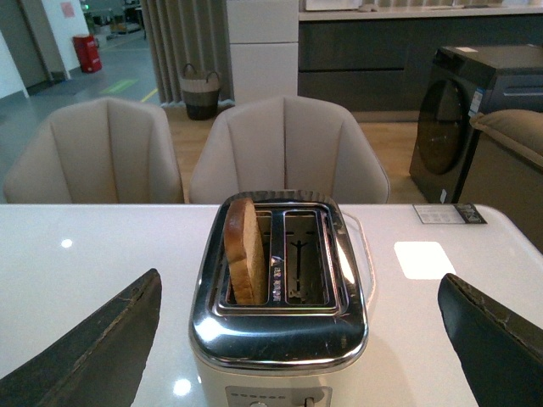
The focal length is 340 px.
Q1. Locate a small card and estimate the distance from the camera (m).
A1. [450, 214], 0.729 m

Q2. Can the camera see the bread right now?
A2. yes

Q3. If I'm looking through this camera, how far away is the surface at [467, 295] (m)?
A3. 0.088 m

Q4. Q: distance between the toaster at [280, 326] and the surface at [397, 247] (m)?
A4. 0.447 m

